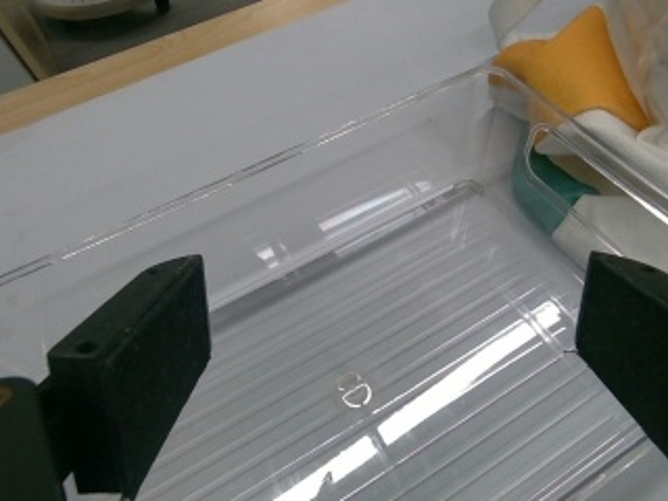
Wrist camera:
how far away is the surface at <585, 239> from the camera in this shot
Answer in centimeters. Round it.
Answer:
22 centimeters
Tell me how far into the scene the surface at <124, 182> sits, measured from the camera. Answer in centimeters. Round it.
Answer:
30 centimeters
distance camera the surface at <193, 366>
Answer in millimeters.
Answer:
91 millimeters
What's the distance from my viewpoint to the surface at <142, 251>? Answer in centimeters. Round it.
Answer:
27 centimeters
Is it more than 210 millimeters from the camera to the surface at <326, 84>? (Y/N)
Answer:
Y
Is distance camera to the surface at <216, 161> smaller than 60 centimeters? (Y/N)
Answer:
Y
